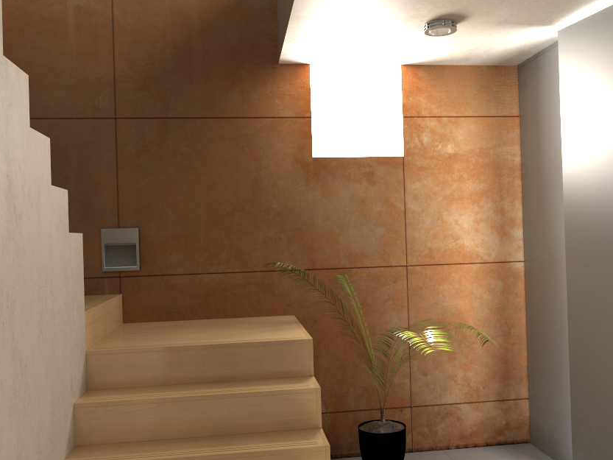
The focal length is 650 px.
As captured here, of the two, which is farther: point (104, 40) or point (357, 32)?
point (104, 40)

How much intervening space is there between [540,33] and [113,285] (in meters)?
2.91

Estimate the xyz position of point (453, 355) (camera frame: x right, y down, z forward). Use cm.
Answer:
(97, 83, 425)

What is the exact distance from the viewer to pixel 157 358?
10.1 ft

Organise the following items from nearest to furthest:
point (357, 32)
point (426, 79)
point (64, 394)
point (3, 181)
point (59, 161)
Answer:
1. point (3, 181)
2. point (64, 394)
3. point (357, 32)
4. point (59, 161)
5. point (426, 79)

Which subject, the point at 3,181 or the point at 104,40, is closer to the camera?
the point at 3,181

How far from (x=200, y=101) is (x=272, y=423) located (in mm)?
2119

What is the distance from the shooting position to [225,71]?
4.12 m

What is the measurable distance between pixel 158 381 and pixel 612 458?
225 cm

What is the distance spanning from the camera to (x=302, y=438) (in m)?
2.76

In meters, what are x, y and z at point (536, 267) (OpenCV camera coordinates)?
(1.48, 0.24, 4.13)

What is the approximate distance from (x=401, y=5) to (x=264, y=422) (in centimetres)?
206

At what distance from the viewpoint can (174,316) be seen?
13.3ft

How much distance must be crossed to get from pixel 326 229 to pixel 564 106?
62.6 inches

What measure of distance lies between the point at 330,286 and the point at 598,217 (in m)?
1.67

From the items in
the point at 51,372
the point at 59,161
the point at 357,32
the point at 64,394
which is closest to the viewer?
the point at 51,372

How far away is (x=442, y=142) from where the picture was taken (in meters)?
4.27

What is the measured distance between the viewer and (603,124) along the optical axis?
3.20 metres

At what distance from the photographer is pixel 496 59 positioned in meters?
4.17

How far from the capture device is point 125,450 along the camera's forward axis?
2.70 m

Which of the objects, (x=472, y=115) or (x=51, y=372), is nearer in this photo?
(x=51, y=372)

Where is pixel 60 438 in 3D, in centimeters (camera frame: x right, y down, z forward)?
(-95, 81, 257)

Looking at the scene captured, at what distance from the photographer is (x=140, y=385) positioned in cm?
306
